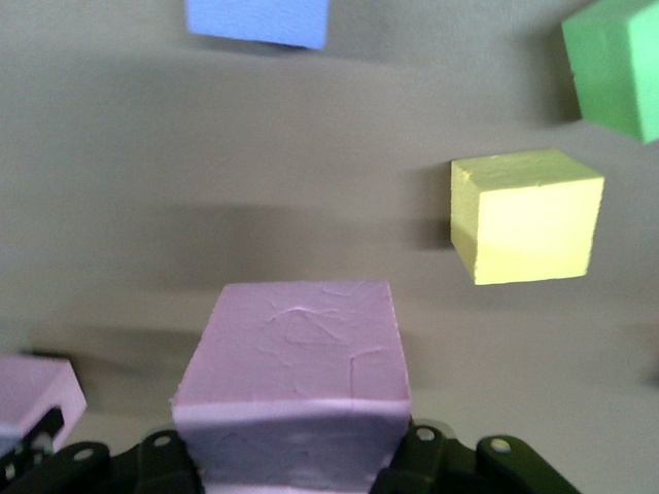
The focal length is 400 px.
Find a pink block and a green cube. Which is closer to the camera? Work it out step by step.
Pink block: pixel (291, 396), depth ≈ 11.0 cm
Green cube: pixel (612, 36), depth ≈ 17.7 cm
Depths: 11.0 < 17.7
Closer to the camera: pink block
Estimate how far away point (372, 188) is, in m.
0.261
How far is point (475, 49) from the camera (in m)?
0.220
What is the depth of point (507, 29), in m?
0.215
